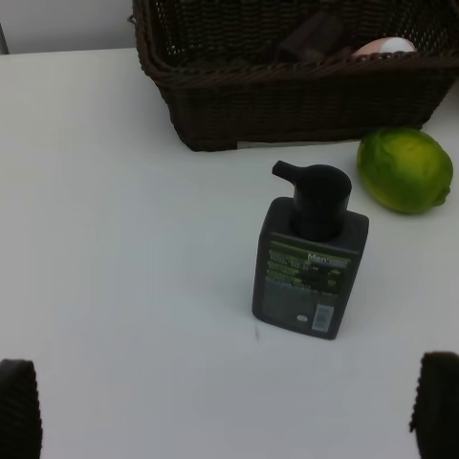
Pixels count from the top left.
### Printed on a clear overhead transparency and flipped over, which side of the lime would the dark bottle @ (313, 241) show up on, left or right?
Right

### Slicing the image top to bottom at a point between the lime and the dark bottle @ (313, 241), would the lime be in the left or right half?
Right

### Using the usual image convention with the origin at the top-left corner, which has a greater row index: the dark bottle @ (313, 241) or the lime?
The dark bottle

